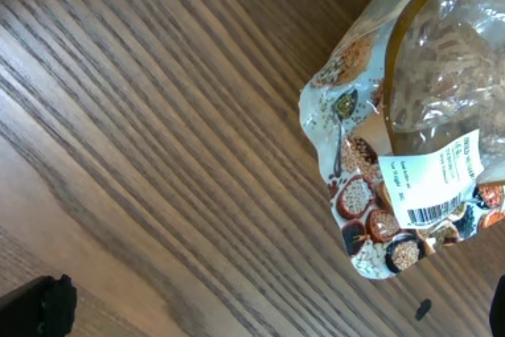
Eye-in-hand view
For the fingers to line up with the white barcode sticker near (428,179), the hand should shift 2 in to the right.
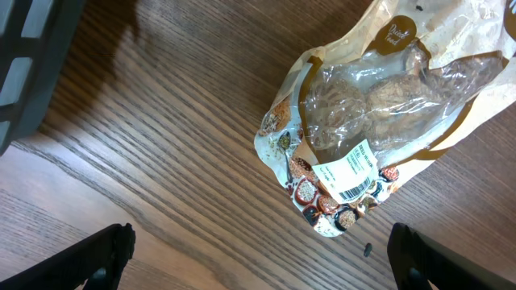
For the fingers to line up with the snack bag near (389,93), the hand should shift 3 in to the right.
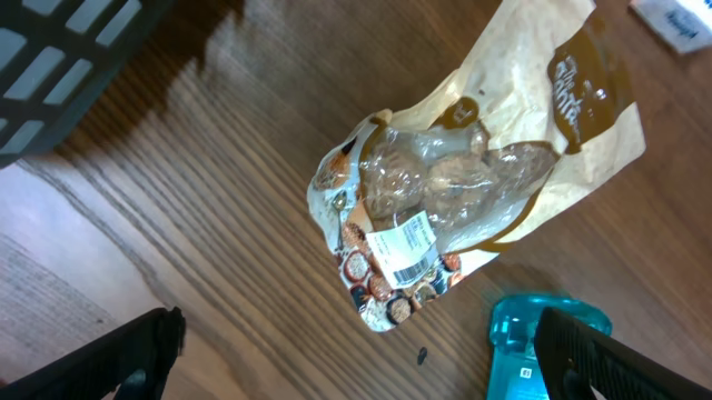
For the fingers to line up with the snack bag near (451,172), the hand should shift 2 in to the right.
